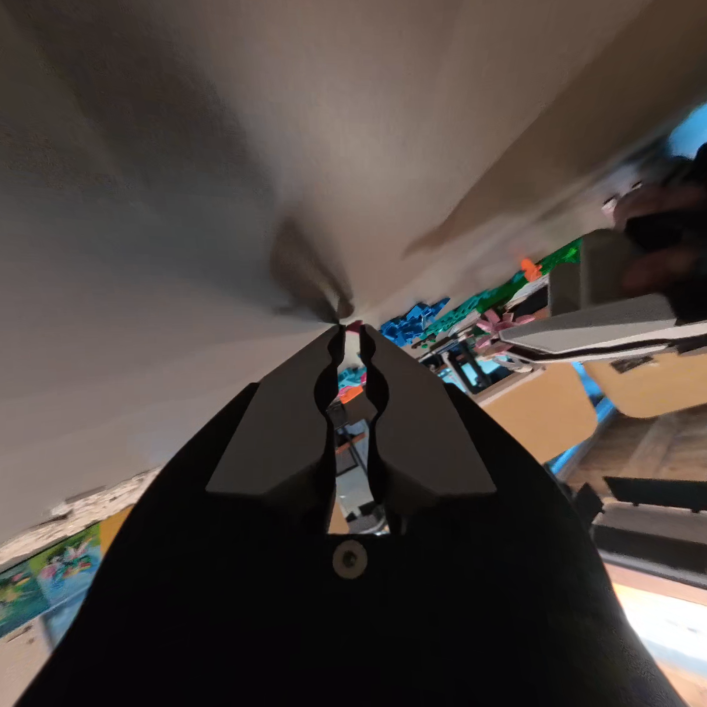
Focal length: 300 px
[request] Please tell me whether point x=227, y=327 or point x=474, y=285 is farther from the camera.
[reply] Point x=474, y=285.
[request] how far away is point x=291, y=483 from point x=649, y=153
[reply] Around 249 millimeters.
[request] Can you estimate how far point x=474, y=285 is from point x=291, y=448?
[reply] Around 227 millimeters.
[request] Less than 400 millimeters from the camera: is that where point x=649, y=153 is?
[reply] Yes.
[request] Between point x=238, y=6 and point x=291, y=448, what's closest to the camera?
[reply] Point x=238, y=6.
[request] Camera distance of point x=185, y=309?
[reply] Around 76 millimeters.
